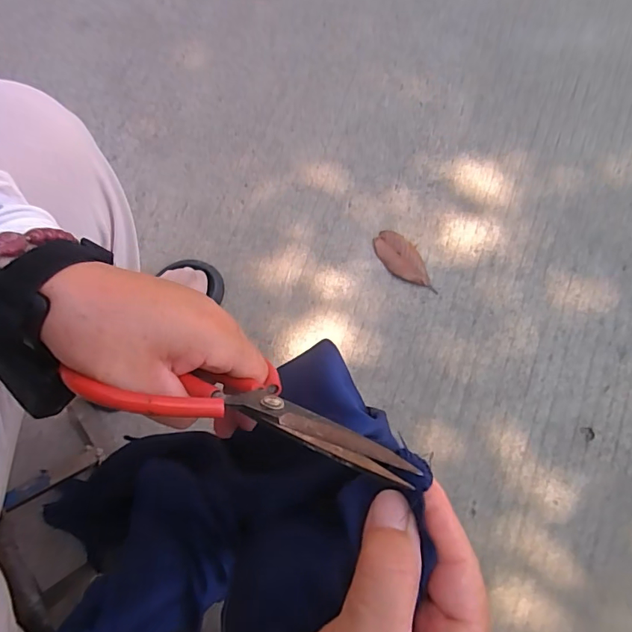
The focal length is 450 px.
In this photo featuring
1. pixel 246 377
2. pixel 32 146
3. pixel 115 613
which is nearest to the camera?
pixel 246 377

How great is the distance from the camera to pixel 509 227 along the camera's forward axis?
77.9cm

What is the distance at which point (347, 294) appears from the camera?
0.766 metres

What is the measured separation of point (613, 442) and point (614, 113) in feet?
1.942

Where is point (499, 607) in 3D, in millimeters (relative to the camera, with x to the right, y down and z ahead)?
(267, 425, 669)

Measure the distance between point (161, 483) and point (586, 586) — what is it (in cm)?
62.7

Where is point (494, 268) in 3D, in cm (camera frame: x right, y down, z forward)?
(30.2, -8.1, 76.6)

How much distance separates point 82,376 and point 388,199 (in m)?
0.667

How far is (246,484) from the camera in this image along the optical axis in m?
0.376

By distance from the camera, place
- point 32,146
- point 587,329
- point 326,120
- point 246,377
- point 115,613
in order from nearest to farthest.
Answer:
point 246,377 → point 32,146 → point 115,613 → point 587,329 → point 326,120

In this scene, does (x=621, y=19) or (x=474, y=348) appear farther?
(x=621, y=19)

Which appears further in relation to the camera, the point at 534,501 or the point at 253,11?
the point at 253,11

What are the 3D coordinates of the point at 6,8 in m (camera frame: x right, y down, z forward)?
(-0.628, -0.624, 0.910)

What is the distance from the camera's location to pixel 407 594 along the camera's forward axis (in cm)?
17.3

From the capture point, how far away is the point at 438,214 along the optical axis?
788mm

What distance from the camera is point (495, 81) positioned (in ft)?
2.859

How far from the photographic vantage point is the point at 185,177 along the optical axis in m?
0.827

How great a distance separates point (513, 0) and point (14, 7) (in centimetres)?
100.7

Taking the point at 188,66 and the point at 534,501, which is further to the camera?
the point at 188,66

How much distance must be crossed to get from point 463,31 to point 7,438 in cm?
97.8

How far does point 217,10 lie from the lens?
2.851 feet

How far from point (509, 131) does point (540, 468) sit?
0.578 meters

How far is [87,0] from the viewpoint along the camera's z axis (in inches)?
35.95
